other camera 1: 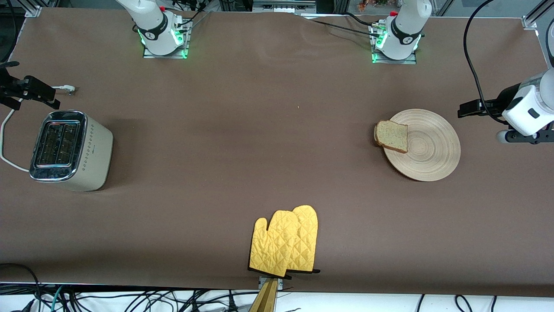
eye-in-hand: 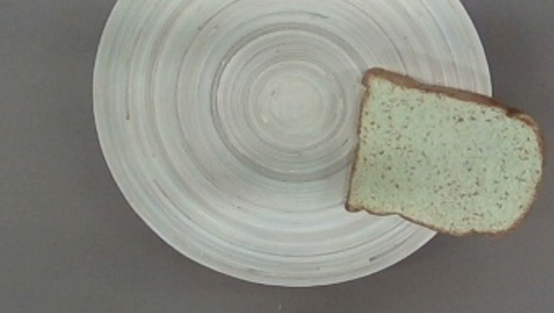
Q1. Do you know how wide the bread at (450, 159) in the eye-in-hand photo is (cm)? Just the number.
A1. 14

